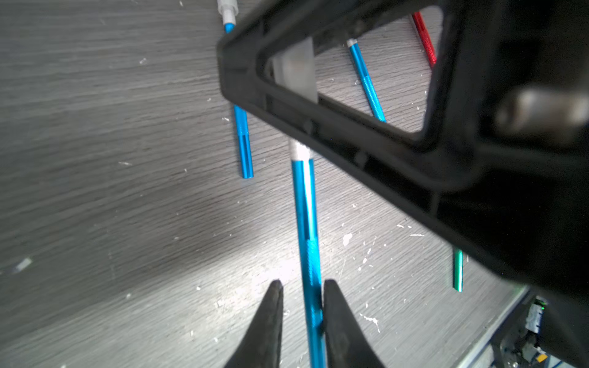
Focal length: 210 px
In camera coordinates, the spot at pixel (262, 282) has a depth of 14.7 cm.
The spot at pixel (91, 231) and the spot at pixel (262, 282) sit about 10.2 cm from each other.
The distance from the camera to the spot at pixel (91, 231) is 10.9 cm.
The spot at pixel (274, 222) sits 15.1 cm from the camera.
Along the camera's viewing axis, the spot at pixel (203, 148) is 13.2 cm out.
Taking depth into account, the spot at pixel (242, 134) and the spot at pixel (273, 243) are 7.6 cm apart.
